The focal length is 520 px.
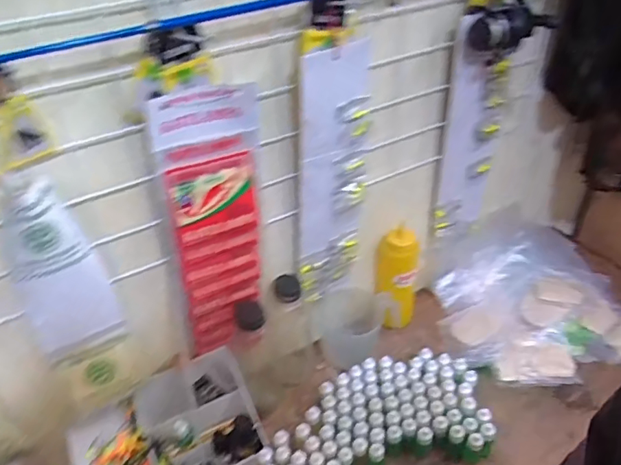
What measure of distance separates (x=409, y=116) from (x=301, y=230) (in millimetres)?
219

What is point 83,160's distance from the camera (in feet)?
1.700

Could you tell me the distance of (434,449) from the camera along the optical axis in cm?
71.3

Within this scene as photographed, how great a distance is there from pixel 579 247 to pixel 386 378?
52.9 cm

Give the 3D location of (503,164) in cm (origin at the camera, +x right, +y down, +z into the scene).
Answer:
(32.7, -11.5, 87.2)

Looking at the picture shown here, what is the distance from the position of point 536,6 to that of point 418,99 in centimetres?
18.6

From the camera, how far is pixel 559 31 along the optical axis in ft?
2.132

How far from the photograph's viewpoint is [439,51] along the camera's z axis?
66.2 centimetres

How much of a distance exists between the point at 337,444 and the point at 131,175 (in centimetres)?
43.3

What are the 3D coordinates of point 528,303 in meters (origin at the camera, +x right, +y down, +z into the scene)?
(0.366, 0.119, 0.865)

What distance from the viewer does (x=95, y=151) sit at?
0.516 m

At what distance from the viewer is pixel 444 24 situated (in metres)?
0.678

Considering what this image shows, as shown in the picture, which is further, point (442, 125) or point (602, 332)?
point (602, 332)

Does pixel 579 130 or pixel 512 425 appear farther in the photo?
pixel 579 130

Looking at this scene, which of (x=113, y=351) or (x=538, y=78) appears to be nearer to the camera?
(x=113, y=351)

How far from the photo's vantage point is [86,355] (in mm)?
610

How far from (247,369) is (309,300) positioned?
0.139 metres

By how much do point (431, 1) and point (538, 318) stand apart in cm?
53.5

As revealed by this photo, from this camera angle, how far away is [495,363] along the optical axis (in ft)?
2.671

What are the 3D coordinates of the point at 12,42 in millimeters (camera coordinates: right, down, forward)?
(-242, -154, 417)

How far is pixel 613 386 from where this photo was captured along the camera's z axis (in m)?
0.777

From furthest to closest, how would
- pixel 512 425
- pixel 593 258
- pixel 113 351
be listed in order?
pixel 593 258 > pixel 512 425 > pixel 113 351

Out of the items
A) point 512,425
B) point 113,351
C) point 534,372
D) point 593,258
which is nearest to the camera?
point 113,351
